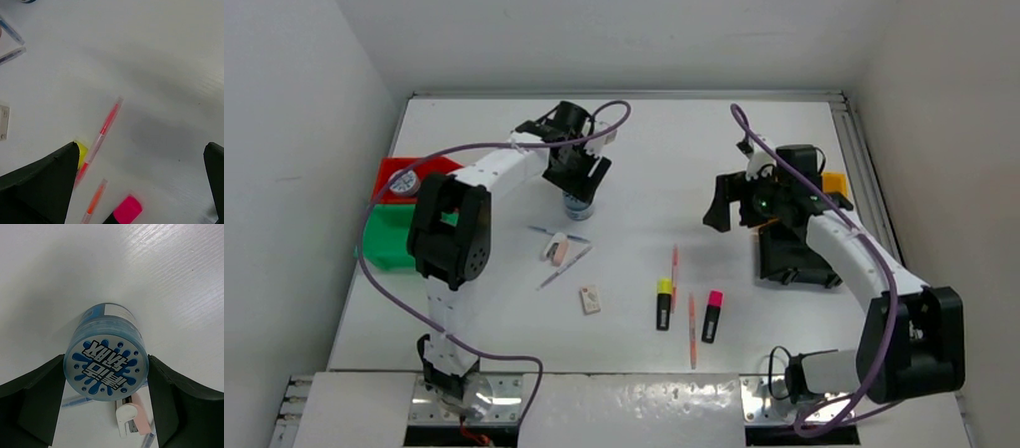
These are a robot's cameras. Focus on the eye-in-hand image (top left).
gripper lateral delta to the pink highlighter seen at (116, 221): 3.5 centimeters to the left.
estimated depth of the pink highlighter seen at (116, 221): 28.3 centimeters.
